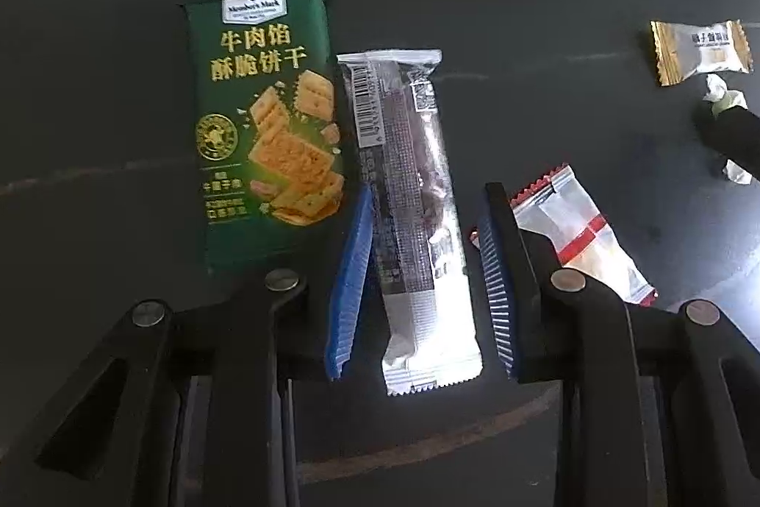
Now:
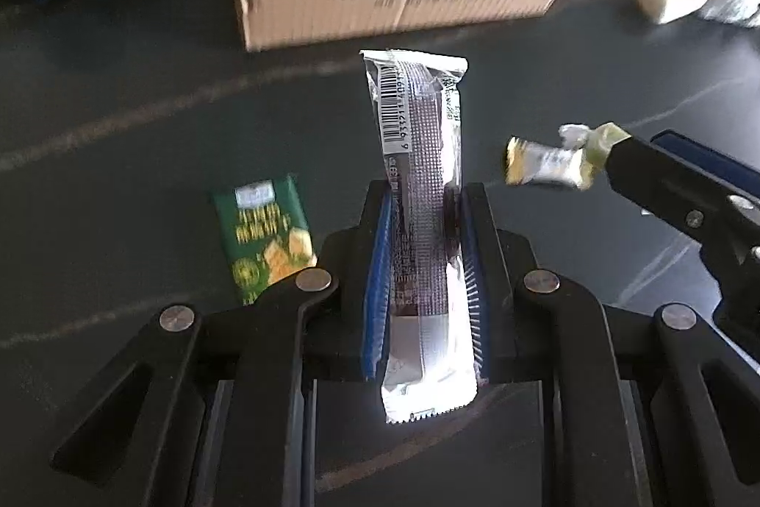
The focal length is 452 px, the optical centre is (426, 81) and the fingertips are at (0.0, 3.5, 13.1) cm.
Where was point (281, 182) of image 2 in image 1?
out of view
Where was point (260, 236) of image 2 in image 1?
[250, 72]
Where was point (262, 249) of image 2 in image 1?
[249, 98]
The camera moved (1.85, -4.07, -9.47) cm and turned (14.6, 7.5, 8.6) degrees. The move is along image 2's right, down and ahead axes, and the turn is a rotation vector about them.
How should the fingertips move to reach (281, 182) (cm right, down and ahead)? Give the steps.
Same point in image 1: out of view, so can't triangulate
Depth ≈ 23.0 cm
Right of the camera ≈ -7.8 cm
Down from the camera ≈ 5.4 cm
Offset = (right, down, depth) - fingertips = (-7.8, 5.4, 23.0) - (0.0, 3.5, 13.1) = (-7.8, 1.9, 9.9) cm
Between the fingers? no
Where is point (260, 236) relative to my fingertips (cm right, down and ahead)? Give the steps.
Same point in image 1: (250, 72)
Lens distortion: too large to triangulate
Depth ≈ 21.3 cm
Right of the camera ≈ -8.6 cm
Down from the camera ≈ 8.0 cm
Offset = (right, down, depth) - fingertips = (-8.6, 8.0, 21.3) - (0.0, 3.5, 13.1) = (-8.6, 4.5, 8.2) cm
Between the fingers? no
